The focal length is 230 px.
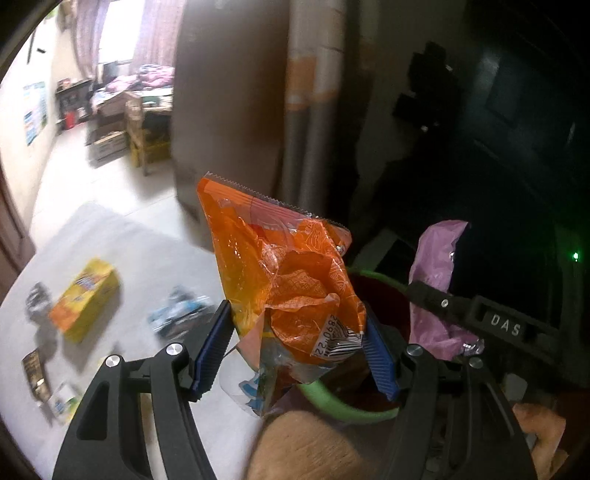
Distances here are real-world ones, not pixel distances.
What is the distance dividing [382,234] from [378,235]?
0.041 meters

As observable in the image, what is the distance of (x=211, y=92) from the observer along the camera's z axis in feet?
1.128

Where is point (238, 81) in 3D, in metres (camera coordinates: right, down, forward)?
(-0.096, -0.274, 0.287)

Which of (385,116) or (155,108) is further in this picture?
(155,108)

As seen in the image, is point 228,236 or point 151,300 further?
point 151,300

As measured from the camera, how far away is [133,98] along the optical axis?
3.183 ft

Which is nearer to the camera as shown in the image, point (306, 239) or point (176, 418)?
point (176, 418)

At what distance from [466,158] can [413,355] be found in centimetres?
109.8

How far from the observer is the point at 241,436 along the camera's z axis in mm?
183

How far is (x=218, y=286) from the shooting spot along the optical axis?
0.317 metres

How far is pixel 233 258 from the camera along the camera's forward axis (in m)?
0.095

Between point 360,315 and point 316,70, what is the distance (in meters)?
0.238

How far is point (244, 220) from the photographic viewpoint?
9.8 cm

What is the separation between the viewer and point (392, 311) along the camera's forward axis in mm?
371

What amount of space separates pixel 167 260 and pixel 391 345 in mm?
349

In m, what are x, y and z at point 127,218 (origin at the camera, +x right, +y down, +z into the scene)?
(-0.341, -0.061, 0.358)

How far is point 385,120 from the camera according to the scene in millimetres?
487

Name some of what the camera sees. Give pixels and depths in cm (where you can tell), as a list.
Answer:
- crumpled orange snack bag (291, 273): 8.7 cm
- white table (129, 251): 31.2 cm
- yellow box (87, 299)
- blue-and-white wrapper (177, 318): 23.4 cm
- purple wrapper (435, 266): 16.1 cm
